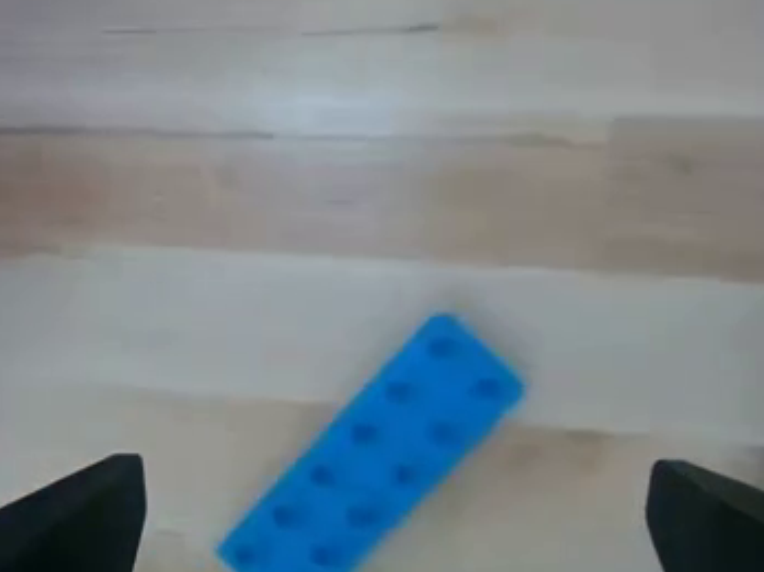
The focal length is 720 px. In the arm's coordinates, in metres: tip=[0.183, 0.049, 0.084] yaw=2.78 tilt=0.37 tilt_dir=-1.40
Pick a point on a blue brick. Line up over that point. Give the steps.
Blue brick: at (443, 392)
Spot straight below the gripper: (435, 418)
Offset right in the picture ≈ 0.003 m
Offset up in the picture ≈ 0.007 m
Picture right, in the arm's axes = (cos(yaw), sin(yaw)) = (cos(2.78), sin(2.78)) = (-0.935, 0.354)
Picture up, in the arm's axes = (-sin(yaw), cos(yaw)) = (-0.354, -0.935)
Move = offset right × picture right + offset up × picture up = 0.003 × (-0.935, 0.354) + 0.007 × (-0.354, -0.935) = (-0.005, -0.005) m
Target = tip + move = (0.183, 0.049) + (-0.005, -0.005) = (0.178, 0.044) m
Distance to move = √((-0.005)² + (-0.005)²) = 0.007 m
Lined up before the move (within 0.02 m)? 0.007 < 0.02, so yes
